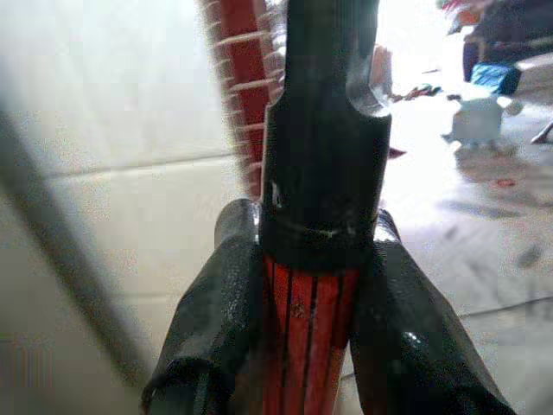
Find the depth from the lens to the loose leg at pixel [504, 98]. Loose leg not found
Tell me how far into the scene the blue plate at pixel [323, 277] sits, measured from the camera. Not visible
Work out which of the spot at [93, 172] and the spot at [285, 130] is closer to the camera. The spot at [285, 130]
